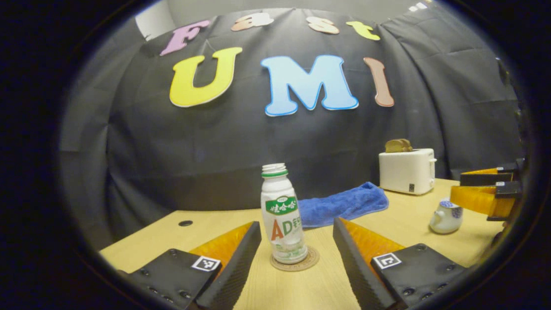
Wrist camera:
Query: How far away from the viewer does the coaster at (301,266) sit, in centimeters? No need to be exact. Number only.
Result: 21
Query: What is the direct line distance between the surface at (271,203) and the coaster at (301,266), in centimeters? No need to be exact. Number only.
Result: 15
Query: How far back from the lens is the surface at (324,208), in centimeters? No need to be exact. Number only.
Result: 41
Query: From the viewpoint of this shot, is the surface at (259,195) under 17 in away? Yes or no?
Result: No.
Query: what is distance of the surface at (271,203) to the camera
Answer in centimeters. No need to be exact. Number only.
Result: 21
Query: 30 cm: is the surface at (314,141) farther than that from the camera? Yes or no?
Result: Yes.
